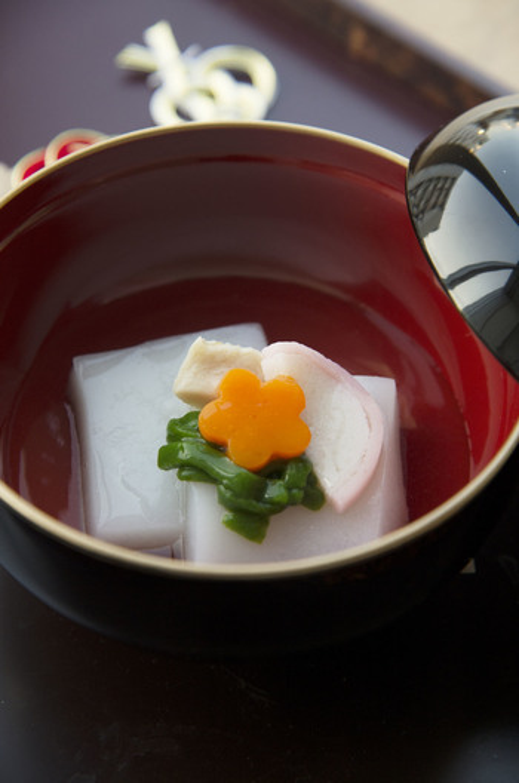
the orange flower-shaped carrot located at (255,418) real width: 2.4 cm
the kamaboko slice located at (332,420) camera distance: 32.4 cm
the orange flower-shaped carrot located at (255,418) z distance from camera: 31.3 cm
